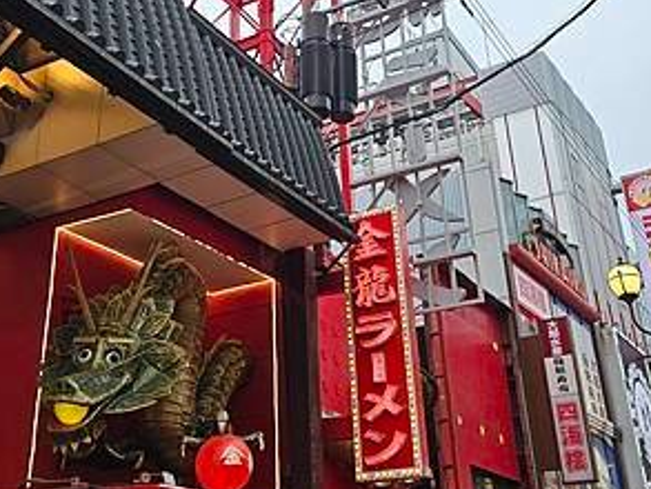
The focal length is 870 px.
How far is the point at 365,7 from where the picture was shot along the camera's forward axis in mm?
18705

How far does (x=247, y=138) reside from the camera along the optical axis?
11860mm

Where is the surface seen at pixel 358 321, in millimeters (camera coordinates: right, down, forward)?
(545, 1246, 14561)

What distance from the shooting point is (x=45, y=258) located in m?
12.2

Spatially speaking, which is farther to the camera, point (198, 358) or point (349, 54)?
point (349, 54)

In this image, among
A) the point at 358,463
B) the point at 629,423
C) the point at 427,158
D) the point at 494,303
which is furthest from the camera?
the point at 629,423

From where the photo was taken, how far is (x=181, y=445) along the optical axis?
11.8m

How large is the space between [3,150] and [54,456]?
13.9 feet

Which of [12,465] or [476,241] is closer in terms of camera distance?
[12,465]

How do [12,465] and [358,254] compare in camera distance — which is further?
[358,254]

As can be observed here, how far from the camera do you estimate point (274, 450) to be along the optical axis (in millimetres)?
13467

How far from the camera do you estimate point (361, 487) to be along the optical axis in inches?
581

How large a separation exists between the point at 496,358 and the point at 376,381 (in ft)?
34.3

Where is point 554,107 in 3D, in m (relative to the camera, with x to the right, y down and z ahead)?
(11.31, -6.80, 42.85)

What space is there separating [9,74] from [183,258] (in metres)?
3.57

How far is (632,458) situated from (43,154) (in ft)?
80.6

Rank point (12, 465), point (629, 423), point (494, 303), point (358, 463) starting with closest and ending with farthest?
point (12, 465) → point (358, 463) → point (494, 303) → point (629, 423)

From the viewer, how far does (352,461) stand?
14468mm

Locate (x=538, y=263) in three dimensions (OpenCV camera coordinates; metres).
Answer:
(6.87, 0.56, 28.40)

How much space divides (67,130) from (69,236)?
176 centimetres

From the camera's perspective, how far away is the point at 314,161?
13.9 metres

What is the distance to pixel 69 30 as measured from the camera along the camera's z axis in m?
8.25

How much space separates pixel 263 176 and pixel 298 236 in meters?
2.50
